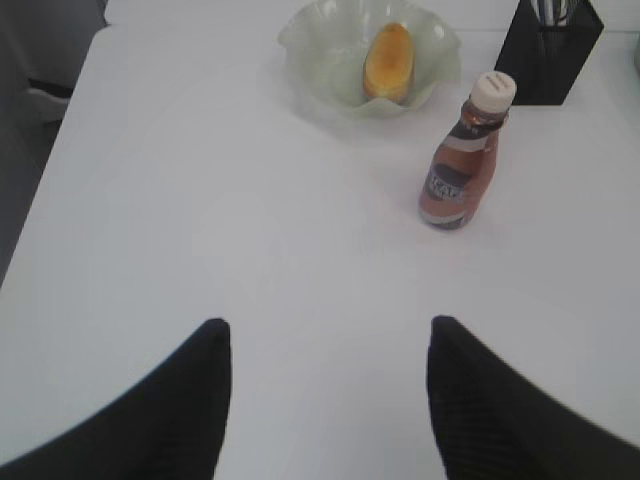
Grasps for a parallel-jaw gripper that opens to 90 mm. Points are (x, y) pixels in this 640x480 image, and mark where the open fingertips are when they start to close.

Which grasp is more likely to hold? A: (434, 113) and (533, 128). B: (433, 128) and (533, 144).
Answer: A

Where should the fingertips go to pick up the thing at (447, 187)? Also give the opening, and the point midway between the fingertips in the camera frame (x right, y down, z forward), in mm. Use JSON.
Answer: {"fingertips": [[446, 109], [517, 132]], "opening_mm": 58, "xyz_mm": [128, -82, 394]}

